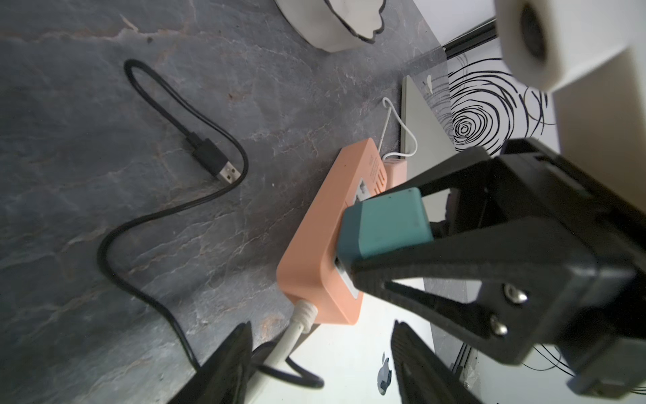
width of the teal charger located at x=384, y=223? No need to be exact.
0.05 m
